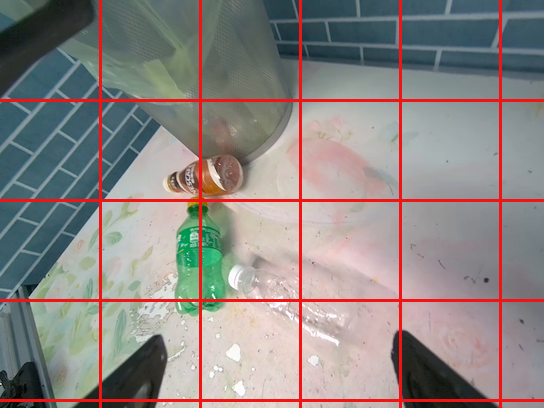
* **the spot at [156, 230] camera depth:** 0.438 m
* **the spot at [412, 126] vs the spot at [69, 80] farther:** the spot at [69, 80]
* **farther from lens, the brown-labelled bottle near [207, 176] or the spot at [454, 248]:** the brown-labelled bottle near [207, 176]
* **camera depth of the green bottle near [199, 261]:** 0.298 m
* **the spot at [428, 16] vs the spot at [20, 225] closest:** the spot at [428, 16]
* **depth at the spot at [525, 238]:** 0.220 m
